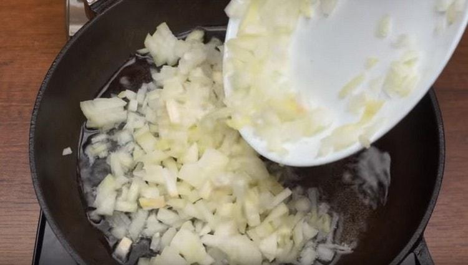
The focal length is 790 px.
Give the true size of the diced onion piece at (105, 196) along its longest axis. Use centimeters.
2.4 cm

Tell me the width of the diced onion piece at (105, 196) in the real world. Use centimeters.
1.1 cm

